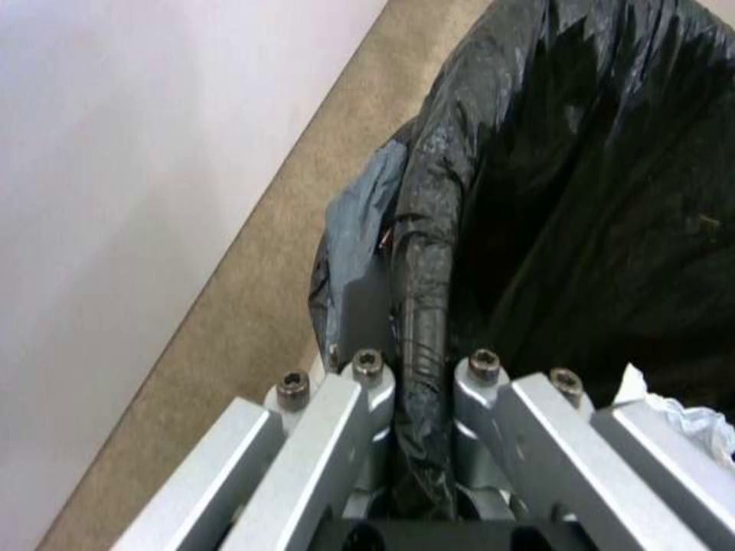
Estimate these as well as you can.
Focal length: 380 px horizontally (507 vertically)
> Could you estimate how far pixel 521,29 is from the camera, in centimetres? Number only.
12.8
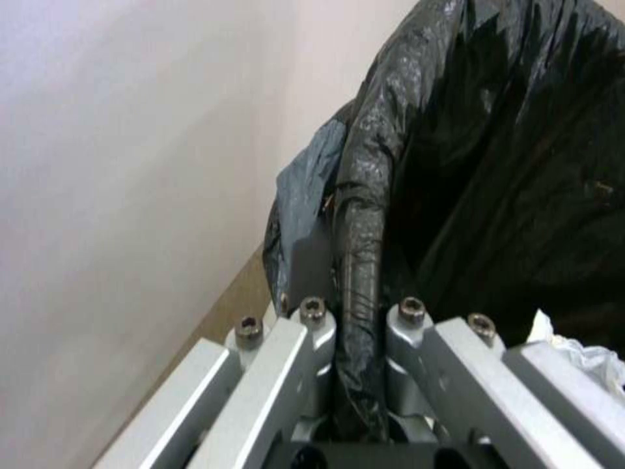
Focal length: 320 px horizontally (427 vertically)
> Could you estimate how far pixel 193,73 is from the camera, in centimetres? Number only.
31.5
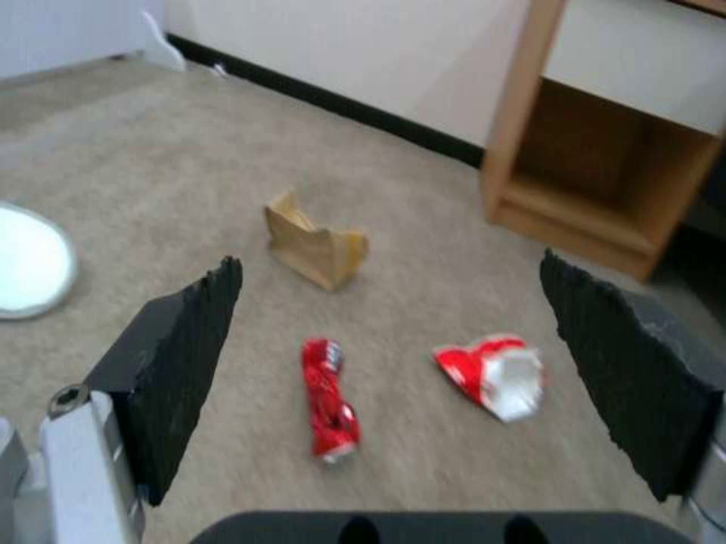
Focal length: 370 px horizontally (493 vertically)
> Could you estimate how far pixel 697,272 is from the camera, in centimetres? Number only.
103.0
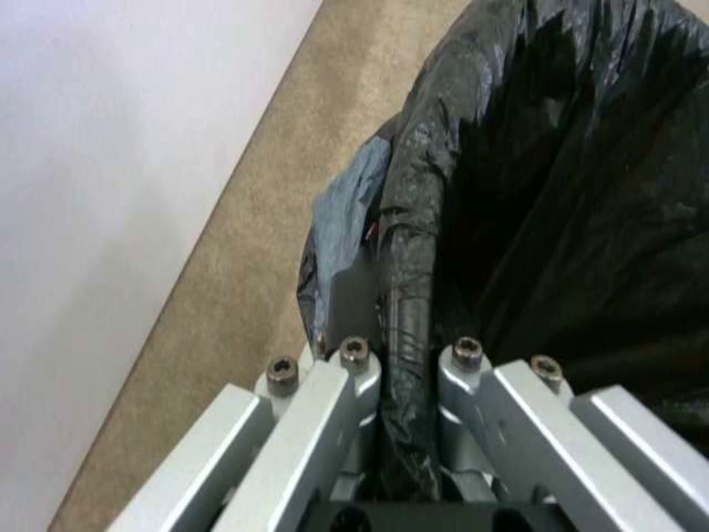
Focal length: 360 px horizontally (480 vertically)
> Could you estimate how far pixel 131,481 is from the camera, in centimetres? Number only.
39.3
